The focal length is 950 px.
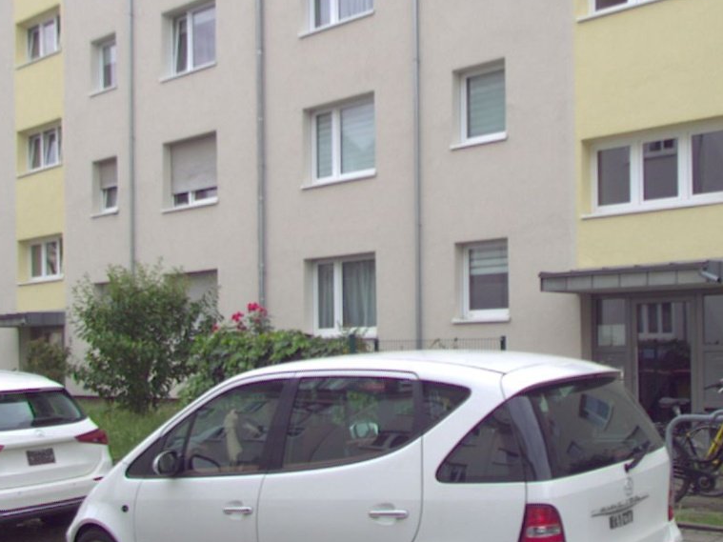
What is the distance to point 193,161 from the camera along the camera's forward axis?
20058mm

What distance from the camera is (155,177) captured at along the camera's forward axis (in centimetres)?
2062

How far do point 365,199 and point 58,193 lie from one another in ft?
32.3

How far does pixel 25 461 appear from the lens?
24.8 ft

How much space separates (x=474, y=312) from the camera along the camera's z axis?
49.9ft

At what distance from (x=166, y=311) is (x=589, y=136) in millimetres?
7410

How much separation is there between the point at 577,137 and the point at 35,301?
15103mm

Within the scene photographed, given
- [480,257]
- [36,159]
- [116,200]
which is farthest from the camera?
[36,159]

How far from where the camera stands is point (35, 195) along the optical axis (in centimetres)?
2385

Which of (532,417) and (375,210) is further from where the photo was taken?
(375,210)

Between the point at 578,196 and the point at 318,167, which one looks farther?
the point at 318,167

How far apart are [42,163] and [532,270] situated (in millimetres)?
14866

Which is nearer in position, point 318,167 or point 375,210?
point 375,210

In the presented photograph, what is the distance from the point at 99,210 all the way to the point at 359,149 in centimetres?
800

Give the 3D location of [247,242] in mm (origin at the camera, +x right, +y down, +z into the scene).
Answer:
(-2221, -534, 18571)

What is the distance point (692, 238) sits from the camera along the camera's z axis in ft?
41.7

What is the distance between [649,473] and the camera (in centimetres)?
440

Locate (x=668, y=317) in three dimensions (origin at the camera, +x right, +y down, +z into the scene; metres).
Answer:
(5.18, 0.78, 16.03)

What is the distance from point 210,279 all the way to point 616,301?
860cm

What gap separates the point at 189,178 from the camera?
20164 millimetres

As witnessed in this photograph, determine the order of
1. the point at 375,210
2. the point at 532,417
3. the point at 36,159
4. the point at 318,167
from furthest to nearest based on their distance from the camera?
the point at 36,159, the point at 318,167, the point at 375,210, the point at 532,417

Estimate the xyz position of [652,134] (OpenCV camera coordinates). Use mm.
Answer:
(4066, -1840, 13493)

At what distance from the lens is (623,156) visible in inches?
588
